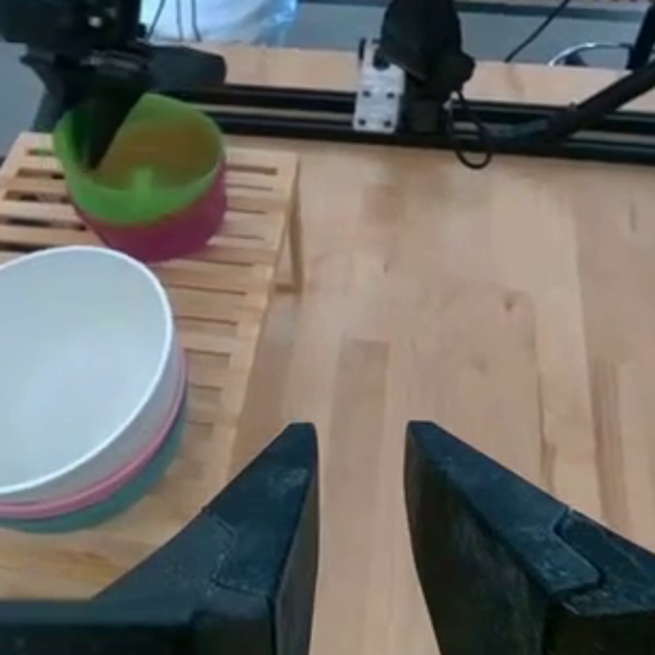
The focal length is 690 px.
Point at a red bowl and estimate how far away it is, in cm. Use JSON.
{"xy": [173, 237], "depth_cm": 49.0}
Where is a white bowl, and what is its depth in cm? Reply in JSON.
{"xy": [39, 370], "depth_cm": 40.7}
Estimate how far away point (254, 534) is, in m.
0.067
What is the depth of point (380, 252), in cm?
74.4
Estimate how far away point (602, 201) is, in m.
0.779
